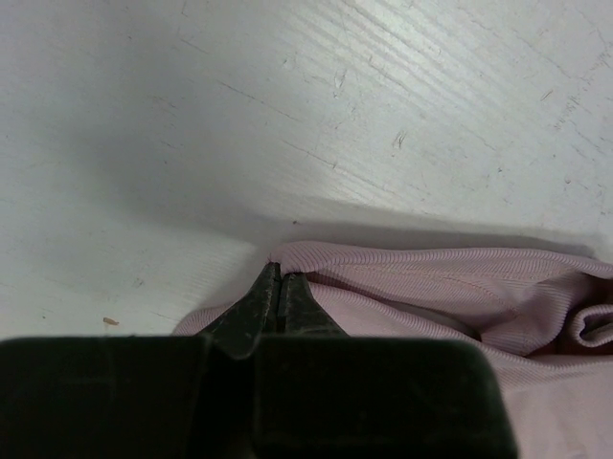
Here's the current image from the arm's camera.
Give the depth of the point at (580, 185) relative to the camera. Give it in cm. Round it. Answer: The distance between the lens and the point at (580, 185) is 16 cm.
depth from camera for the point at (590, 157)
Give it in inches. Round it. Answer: The point at (590, 157) sits 6 in from the camera.
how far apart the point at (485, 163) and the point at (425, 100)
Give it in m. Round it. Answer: Between the point at (485, 163) and the point at (425, 100), the distance is 0.04 m.
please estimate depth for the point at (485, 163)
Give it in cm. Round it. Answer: The point at (485, 163) has a depth from the camera of 15 cm.
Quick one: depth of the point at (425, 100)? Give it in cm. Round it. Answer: The estimated depth of the point at (425, 100) from the camera is 13 cm.
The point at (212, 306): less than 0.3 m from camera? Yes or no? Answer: Yes.
